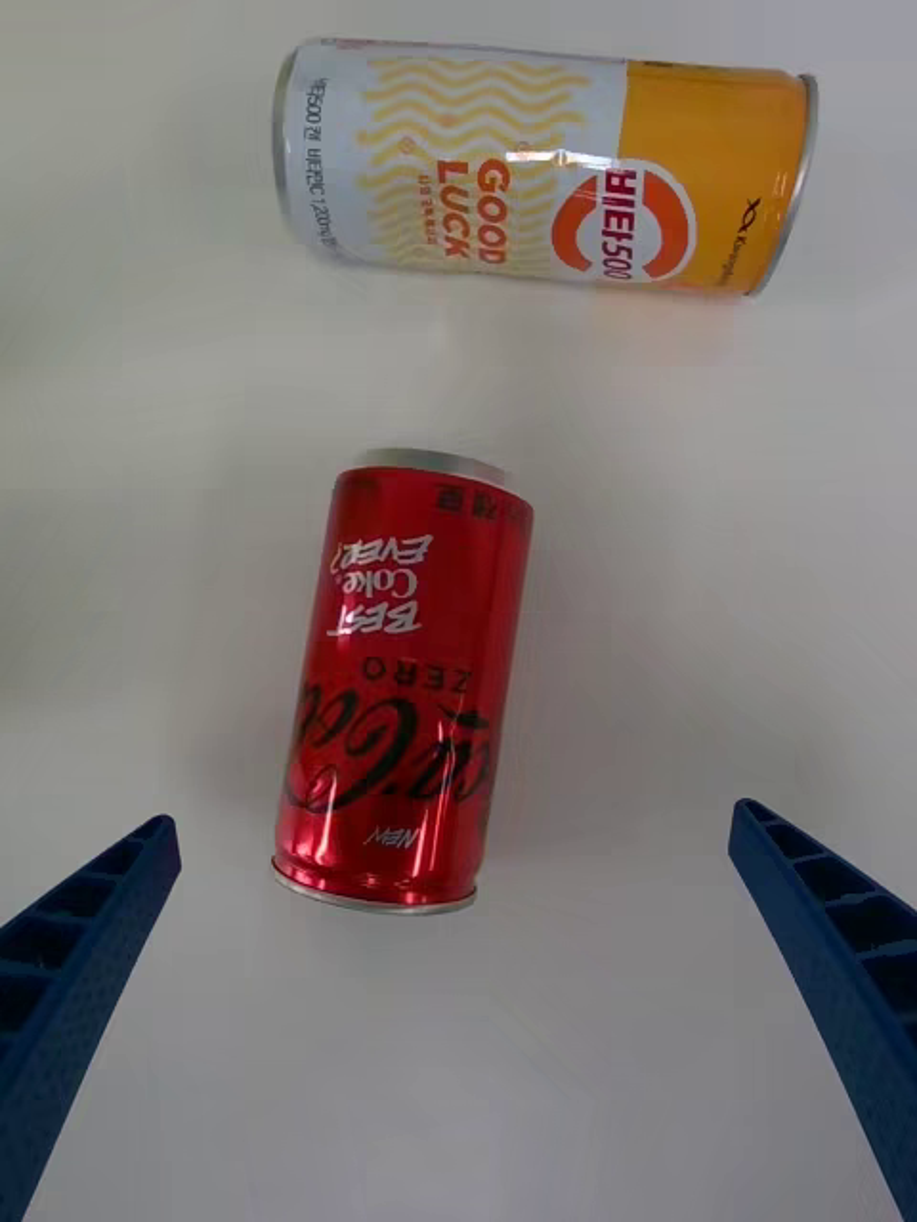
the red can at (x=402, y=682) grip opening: 49 millimeters
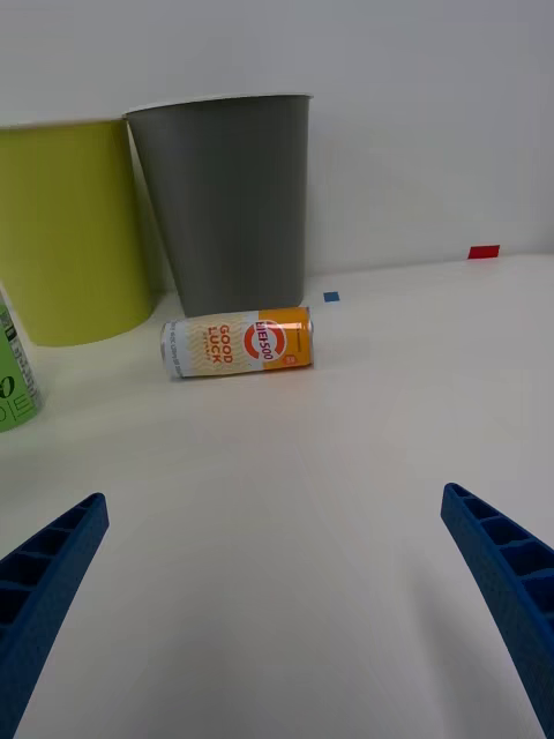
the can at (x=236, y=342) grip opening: 54 millimeters
